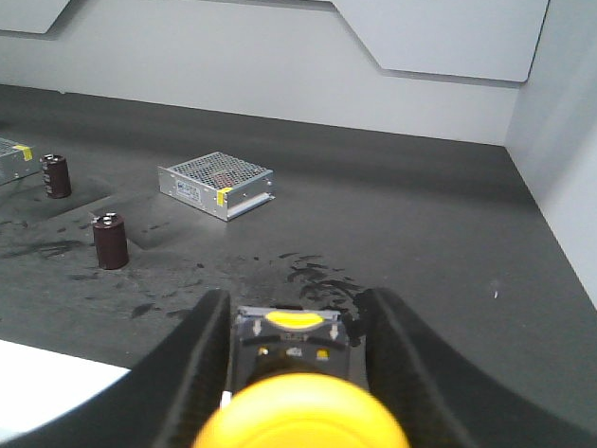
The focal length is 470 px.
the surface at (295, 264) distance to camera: 20.1 inches
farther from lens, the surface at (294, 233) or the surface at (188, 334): the surface at (294, 233)
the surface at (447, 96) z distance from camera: 35.9 inches
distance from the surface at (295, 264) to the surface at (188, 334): 16.5 inches
